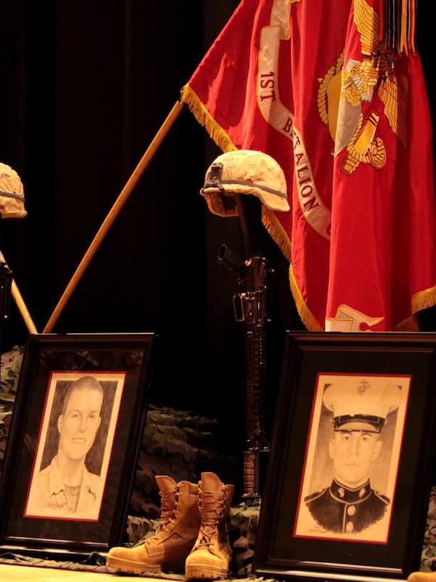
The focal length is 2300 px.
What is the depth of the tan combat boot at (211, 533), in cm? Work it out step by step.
Opposite edges: (214, 473), (198, 579)
Actual size ≈ 26.4 cm
Apparent size = √((214 - 198)² + (579 - 473)²) = 107 px
Depth = focal length × actual size / apparent size = 2300 × 26.4 / 107 = 567.5 cm
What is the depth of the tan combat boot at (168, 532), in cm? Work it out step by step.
Opposite edges: (192, 483), (135, 574)
Actual size ≈ 27.3 cm
Apparent size = √((192 - 135)² + (574 - 483)²) = 107 px
Depth = focal length × actual size / apparent size = 2300 × 27.3 / 107 = 586.8 cm
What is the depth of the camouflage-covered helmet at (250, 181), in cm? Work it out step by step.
Opposite edges: (200, 189), (287, 189)
Actual size ≈ 23.4 cm
Apparent size = 287 - 200 = 87 px
Depth = focal length × actual size / apparent size = 2300 × 23.4 / 87 = 618.6 cm
